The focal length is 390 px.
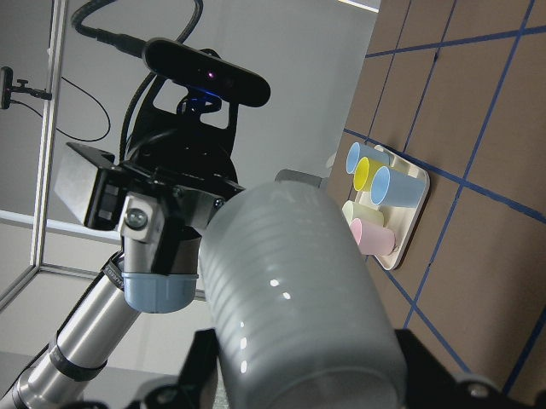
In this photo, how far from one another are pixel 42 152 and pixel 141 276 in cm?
114.5

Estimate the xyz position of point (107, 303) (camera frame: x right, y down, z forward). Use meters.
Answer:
(-0.176, 0.105, 0.406)

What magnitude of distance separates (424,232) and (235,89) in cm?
58.2

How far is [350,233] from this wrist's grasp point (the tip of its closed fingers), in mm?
51

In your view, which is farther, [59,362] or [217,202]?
[59,362]

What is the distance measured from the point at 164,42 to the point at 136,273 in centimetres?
15.1

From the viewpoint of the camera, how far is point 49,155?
1217 mm

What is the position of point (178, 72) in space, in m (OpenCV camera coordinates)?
(-0.059, -0.077, 0.236)

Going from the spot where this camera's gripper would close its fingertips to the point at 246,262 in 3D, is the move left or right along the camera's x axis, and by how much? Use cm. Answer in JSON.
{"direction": "left", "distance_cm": 2.2}

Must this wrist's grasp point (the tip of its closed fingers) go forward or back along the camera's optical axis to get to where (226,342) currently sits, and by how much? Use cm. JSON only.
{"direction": "back", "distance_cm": 3.2}

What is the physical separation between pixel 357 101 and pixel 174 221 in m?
1.152

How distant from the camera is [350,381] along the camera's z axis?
0.117 meters

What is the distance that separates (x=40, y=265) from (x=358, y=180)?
1.114 m

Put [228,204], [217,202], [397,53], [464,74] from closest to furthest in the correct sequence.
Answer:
[228,204]
[217,202]
[464,74]
[397,53]

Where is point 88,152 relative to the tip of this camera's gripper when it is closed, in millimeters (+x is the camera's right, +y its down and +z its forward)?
(-104, -85, 35)

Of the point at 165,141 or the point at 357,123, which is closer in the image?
the point at 165,141

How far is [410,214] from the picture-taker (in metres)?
0.774

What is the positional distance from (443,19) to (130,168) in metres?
0.839

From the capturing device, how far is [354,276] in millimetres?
135

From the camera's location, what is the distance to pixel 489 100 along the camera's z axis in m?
0.631

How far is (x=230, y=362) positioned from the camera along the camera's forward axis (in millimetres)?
124

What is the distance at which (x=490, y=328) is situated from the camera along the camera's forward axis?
1.746ft

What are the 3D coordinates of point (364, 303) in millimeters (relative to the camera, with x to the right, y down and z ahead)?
(28, 33, 126)

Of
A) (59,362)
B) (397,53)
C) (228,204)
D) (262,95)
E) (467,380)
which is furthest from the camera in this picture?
(397,53)

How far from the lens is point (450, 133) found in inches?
28.23

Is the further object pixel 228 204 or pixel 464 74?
pixel 464 74

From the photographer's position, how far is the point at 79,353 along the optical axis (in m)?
0.416
